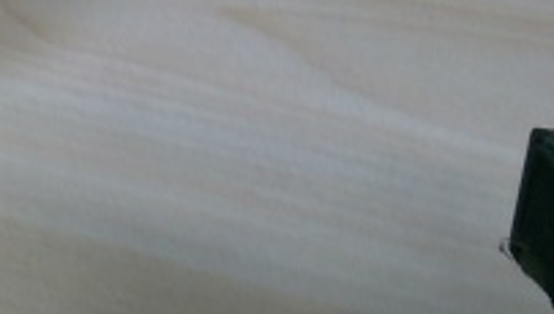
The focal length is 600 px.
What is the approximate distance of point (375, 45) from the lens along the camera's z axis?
0.514 feet

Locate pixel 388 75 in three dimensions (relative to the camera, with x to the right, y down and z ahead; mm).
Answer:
(27, -21, 153)

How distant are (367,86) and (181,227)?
5.8 cm

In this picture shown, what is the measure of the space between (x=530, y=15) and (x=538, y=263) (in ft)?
0.30

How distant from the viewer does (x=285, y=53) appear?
0.15 metres

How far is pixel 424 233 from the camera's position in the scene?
13.7cm

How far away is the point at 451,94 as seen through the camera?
0.15m

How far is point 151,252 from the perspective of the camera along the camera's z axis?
0.13 metres

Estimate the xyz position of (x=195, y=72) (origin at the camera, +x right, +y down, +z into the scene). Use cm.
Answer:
(-2.1, -2.2, 15.1)

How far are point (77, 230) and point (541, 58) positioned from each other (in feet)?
0.39

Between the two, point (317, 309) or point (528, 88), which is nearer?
point (317, 309)

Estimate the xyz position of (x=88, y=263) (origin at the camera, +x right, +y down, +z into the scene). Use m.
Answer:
(-0.042, 0.024, 0.130)

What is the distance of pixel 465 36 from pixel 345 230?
62mm

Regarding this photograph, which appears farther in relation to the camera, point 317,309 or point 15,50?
point 15,50

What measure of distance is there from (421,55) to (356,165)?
1.39 inches

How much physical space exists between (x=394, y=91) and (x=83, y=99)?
0.255 ft

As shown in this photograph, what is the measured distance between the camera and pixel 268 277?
5.17 inches

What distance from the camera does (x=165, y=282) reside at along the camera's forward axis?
12.9 cm

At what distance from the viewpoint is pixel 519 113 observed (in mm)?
150

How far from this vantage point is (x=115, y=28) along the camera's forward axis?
0.16 metres
